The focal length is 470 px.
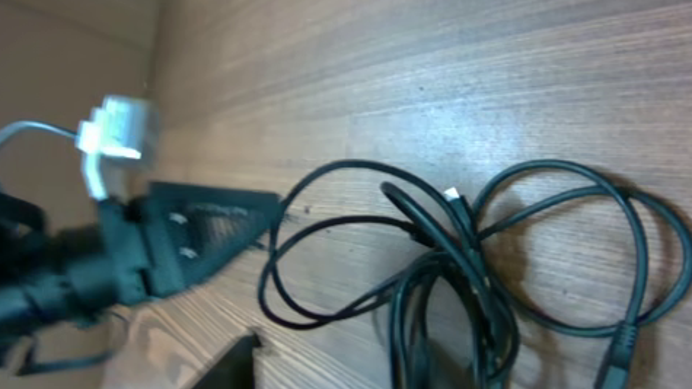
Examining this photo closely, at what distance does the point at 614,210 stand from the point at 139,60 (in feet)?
2.882

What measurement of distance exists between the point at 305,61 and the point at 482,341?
35.4 cm

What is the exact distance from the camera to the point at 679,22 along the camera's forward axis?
0.258 m

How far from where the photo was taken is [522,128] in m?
0.320

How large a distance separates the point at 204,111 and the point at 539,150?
0.527m

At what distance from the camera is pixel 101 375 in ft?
2.951

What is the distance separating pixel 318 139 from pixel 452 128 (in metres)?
0.166

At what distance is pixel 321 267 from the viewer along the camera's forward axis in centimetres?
45.7

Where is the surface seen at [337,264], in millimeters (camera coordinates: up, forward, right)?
(-65, 439, -8)

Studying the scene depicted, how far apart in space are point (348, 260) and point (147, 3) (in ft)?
2.440

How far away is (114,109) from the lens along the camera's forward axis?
0.293 m

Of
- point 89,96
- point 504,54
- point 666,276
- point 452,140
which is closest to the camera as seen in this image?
point 666,276

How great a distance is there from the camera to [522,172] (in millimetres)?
316

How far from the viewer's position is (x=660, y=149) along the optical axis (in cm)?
25.7

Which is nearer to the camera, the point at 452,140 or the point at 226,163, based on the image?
the point at 452,140

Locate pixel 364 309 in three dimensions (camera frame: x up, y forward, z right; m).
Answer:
(-0.097, 0.400, 0.016)

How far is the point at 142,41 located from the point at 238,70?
0.383 m

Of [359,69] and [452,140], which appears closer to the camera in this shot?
[452,140]

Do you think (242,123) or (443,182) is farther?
(242,123)

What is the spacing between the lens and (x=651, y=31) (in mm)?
267

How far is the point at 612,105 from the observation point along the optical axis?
278 mm

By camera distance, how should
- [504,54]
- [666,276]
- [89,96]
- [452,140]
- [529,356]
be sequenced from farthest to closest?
[89,96]
[452,140]
[504,54]
[529,356]
[666,276]

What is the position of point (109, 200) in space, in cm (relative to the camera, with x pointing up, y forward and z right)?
(-0.3, 26.5, -13.4)
